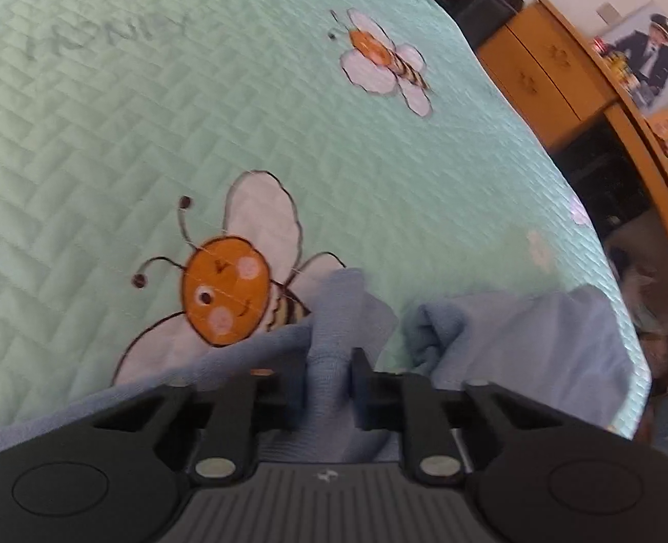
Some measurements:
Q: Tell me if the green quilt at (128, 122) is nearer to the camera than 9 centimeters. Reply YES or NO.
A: NO
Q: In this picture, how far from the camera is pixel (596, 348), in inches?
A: 11.6 inches
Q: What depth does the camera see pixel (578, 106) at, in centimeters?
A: 92.2 centimeters
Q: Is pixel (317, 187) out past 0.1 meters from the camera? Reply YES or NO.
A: YES
